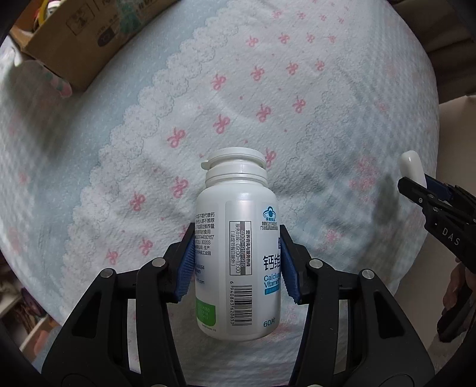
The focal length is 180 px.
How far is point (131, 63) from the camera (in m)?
0.125
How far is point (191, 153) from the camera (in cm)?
13.9
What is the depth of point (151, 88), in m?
0.131
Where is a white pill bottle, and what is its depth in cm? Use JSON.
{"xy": [237, 219], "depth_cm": 8.6}
